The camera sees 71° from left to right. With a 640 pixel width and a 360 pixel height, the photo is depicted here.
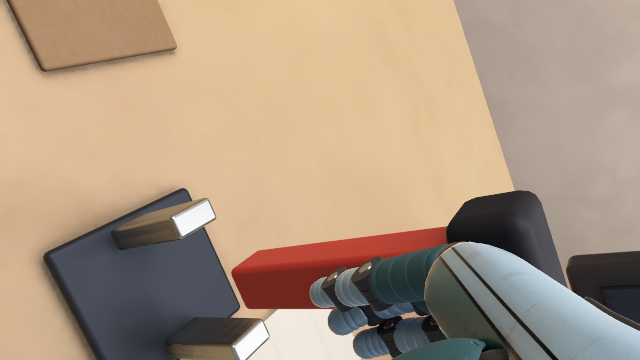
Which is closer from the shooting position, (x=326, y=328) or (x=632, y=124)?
(x=326, y=328)

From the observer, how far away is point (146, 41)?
41.0 centimetres

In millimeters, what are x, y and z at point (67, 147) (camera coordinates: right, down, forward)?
(-198, -25, 349)

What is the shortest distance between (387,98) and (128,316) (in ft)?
1.763

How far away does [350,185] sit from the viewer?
0.622 metres

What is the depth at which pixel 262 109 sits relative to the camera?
0.519m

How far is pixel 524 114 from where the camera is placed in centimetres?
250.6

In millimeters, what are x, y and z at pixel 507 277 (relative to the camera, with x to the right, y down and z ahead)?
(38, 20, 91)

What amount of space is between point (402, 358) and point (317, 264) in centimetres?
15.6

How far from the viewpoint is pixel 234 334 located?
325mm

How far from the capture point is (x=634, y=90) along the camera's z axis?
218.6cm

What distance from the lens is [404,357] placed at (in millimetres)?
81

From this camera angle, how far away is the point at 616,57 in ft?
7.146

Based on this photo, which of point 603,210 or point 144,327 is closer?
point 144,327

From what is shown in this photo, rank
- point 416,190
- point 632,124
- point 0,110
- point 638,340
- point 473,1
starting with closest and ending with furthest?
point 638,340 < point 0,110 < point 416,190 < point 632,124 < point 473,1

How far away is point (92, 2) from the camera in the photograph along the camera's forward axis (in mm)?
378

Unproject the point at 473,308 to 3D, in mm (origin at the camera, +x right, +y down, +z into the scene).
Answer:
(31, 26, 89)

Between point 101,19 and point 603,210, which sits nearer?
point 101,19

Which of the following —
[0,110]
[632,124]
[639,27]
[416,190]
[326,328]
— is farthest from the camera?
[632,124]

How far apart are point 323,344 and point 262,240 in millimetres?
147

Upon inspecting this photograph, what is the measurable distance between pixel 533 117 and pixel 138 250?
100.09 inches

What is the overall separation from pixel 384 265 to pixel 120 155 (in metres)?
0.309

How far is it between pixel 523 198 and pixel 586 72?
251.1 centimetres
